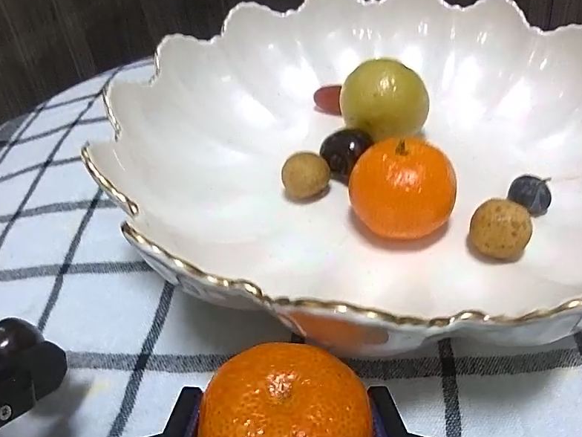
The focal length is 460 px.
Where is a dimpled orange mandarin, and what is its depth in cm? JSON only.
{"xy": [283, 412], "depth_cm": 9.3}
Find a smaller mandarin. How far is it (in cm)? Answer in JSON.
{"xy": [402, 183], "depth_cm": 17.4}
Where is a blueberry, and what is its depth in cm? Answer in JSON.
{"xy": [344, 146], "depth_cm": 21.2}
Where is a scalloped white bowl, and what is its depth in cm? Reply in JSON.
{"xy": [200, 146], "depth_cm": 23.9}
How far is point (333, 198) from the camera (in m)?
0.219
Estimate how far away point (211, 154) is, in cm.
24.1
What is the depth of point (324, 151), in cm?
21.8
